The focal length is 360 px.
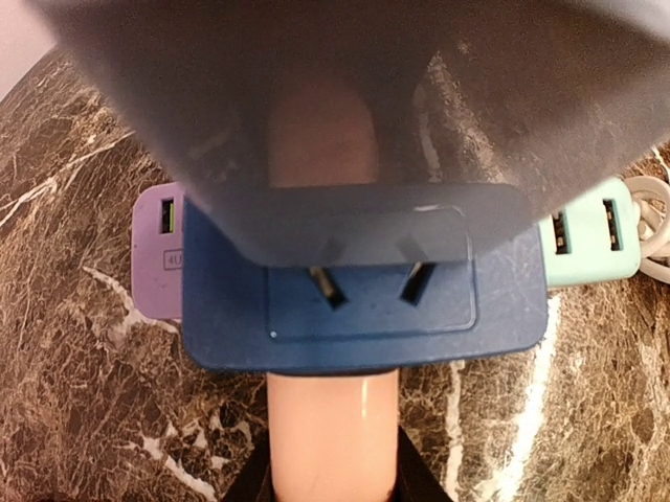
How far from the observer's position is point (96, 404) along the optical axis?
0.417ft

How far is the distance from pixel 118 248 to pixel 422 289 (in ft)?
0.513

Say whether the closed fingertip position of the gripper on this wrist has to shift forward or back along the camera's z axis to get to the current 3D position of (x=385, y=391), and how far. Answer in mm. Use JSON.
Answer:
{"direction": "back", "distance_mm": 22}

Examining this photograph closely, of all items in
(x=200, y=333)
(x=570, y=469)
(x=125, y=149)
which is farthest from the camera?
(x=125, y=149)

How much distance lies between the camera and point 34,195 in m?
0.183

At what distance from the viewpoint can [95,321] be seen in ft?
0.471

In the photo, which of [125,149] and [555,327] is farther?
[125,149]

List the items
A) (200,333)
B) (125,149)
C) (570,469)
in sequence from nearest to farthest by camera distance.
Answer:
(200,333)
(570,469)
(125,149)

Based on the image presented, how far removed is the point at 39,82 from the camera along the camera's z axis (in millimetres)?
252

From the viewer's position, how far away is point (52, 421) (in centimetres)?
12.3

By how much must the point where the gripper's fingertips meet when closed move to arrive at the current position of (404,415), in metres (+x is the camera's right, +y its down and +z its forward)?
(0.026, 0.006, 0.029)

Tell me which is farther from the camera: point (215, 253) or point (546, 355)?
point (546, 355)

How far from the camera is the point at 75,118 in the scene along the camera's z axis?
0.693ft

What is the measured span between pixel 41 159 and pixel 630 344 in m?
0.373

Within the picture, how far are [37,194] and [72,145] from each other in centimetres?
4.2

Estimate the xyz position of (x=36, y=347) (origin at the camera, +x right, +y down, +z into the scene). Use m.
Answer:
(-0.150, 0.049, 0.139)

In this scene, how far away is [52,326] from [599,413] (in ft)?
0.850

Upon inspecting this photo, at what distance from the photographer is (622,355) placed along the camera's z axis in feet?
0.394

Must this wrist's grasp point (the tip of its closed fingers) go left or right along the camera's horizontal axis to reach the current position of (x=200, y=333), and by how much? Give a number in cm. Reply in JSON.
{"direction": "left", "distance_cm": 2.5}

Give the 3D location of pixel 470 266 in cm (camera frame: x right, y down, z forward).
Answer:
(2.6, 0.2, 6.1)

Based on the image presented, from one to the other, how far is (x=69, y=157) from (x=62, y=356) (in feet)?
0.443

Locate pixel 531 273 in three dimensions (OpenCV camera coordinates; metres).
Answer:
(0.040, 0.004, 0.062)

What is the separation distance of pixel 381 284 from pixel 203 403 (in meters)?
0.103

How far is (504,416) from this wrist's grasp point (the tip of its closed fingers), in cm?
7.1

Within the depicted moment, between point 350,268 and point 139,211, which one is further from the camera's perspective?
point 139,211

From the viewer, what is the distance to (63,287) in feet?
0.500

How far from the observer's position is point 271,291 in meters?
0.061
